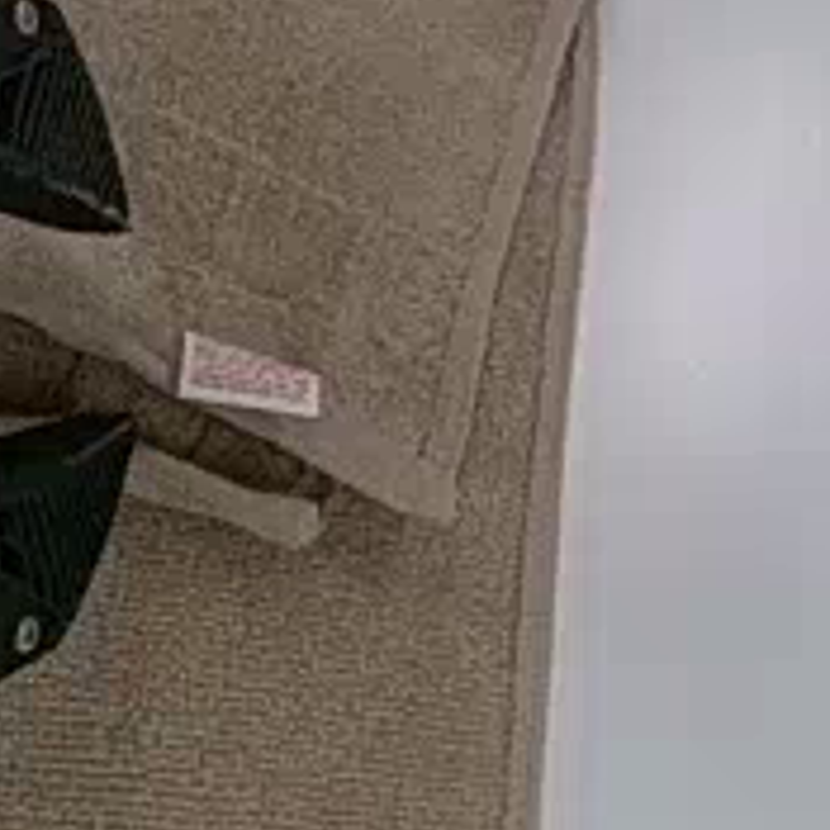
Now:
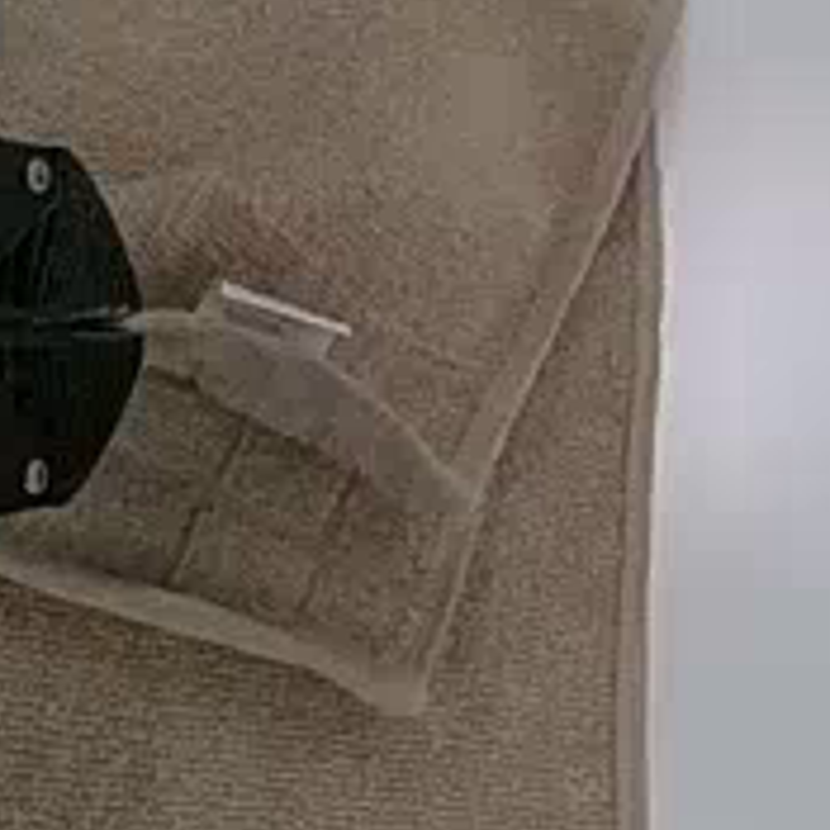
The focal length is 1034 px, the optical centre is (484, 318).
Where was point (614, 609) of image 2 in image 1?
[524, 473]
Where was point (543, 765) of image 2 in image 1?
[440, 623]
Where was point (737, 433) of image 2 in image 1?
[667, 306]
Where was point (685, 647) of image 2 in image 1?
[599, 515]
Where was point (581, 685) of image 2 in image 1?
[485, 546]
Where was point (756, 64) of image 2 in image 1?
out of view
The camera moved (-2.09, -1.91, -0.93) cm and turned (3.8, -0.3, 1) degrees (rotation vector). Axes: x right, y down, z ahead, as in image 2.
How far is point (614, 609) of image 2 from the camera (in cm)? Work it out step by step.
Same point in image 1: (524, 473)
Lens distortion: small
Without the rotation = (524, 473) rotated by (-3.8, 0.3, -1) degrees = (533, 543)
Parallax in x = 533 - 614 = -81 px
Pixels from centre = 533 - 484 = 49 px
Depth = (focal length * move right - pixels from centre * move ahead) / parallax = (1034 * (-2.09) - 49 * (-0.93)) / (-81) = (-2161.06 - (-45.57)) / (-81) = -2115.49 / (-81) = 26.1 cm
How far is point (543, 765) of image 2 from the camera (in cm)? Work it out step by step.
Same point in image 1: (440, 623)
Lens distortion: small
Without the rotation = (440, 623) rotated by (-3.8, 0.3, -1) degrees = (451, 700)
Parallax in x = 451 - 543 = -92 px
Pixels from centre = 451 - 484 = -33 px
Depth = (focal length * move right - pixels from centre * move ahead) / parallax = (1034 * (-2.09) - (-33) * (-0.93)) / (-92) = (-2161.06 - 30.69) / (-92) = -2191.75 / (-92) = 23.8 cm
